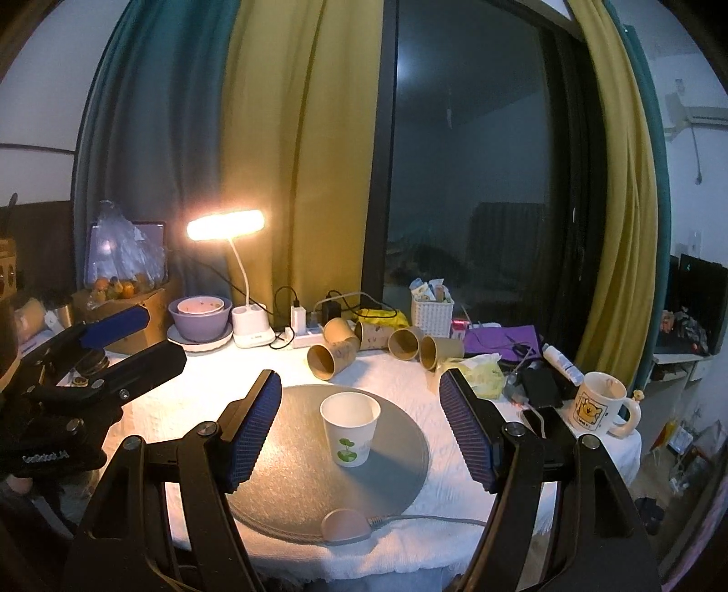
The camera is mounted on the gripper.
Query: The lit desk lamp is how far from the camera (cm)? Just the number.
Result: 48.3
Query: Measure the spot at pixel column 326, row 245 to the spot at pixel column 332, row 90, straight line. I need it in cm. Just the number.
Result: 38.2
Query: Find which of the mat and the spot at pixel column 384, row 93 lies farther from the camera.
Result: spot at pixel column 384, row 93
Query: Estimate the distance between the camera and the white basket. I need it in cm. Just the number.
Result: 66.6
